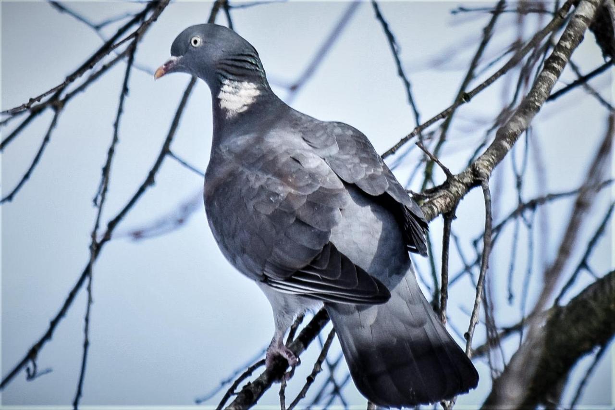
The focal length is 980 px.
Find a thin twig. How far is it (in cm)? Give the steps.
Location: (482, 266)
Edge pixels: (470, 357), (488, 181)
Size in pixels = sqrt((488 - 470)^2 + (357 - 181)^2) = 177 px
True size ≈ 15.0 cm
Distance = focal length * true size / size in pixels = 980 * 15.0 / 177 = 83.1 cm
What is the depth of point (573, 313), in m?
0.644
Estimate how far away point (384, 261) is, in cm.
89.3
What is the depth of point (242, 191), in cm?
95.2
